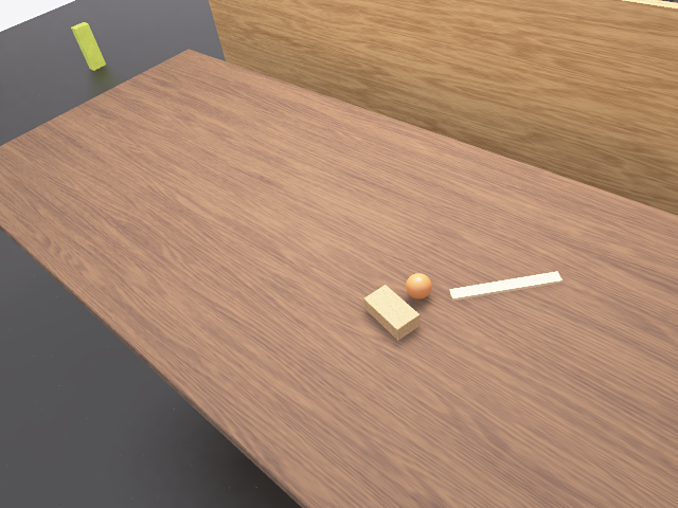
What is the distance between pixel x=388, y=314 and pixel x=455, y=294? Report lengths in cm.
11.6 centimeters
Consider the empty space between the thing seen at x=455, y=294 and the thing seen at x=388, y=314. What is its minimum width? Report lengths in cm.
6.9 centimeters
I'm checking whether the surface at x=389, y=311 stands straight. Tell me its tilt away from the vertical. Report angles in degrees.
89°
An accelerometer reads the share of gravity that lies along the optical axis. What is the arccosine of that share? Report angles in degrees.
46°
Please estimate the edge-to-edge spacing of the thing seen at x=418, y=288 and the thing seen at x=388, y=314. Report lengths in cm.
1.9 centimeters
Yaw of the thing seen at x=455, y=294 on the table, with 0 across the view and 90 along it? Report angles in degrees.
6°
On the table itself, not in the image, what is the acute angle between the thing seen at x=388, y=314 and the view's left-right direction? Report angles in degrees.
55°
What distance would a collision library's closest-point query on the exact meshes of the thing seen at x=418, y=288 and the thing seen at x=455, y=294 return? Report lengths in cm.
3.0 centimeters
